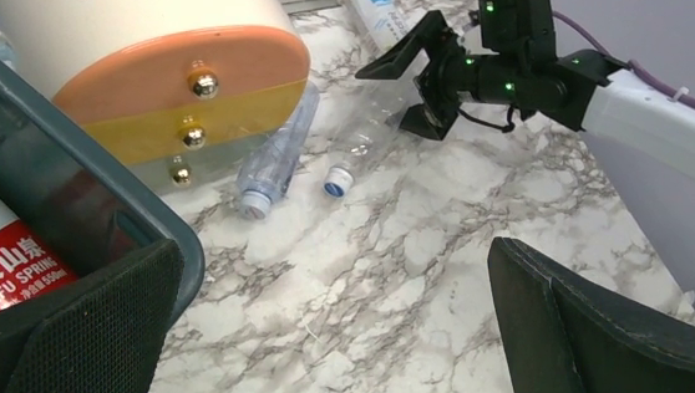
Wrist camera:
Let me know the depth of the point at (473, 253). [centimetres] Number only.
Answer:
70.4
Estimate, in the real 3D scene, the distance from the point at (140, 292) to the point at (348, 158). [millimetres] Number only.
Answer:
574
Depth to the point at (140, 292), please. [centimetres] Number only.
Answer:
12.3
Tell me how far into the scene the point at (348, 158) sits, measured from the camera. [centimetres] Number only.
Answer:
69.0
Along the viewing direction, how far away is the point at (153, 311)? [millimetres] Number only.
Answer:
131
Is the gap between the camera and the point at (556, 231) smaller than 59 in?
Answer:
Yes
